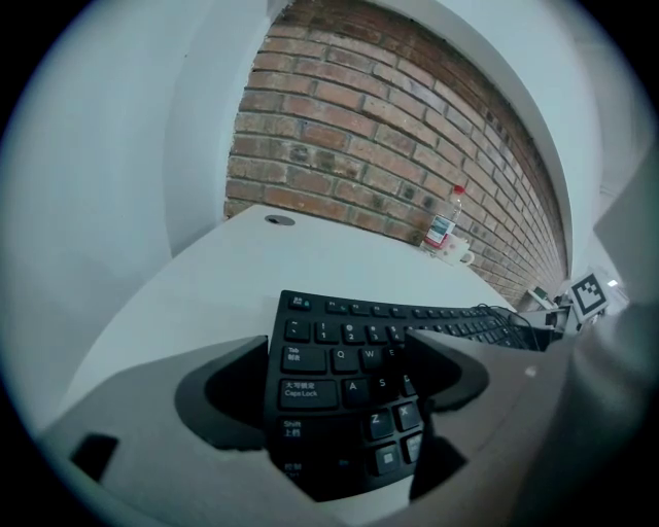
Which is farther away in this picture, point <268, 282> or point <258, 198>? Answer in a sentence.
That would be point <258, 198>.

From this vantage point, how far off is point <208, 179> in m? Answer in a sentence.
Point <208, 179> sits about 0.282 m away.

Now find how far point <208, 179> is from point <258, 198>. (in m) Tell me briefly.
Approximately 0.135 m.

From where this photo was taken, how far away is point <363, 360> in m? Tell me briefly.
0.092 m or so.

I need to know: is point <325, 186> over 0.6 m from the camera?
No

Is point <415, 242> further away from the camera than point <411, 125>?
Yes

distance point <268, 282> and point <411, 125>
(in m) Tell me briefly.
0.502 m

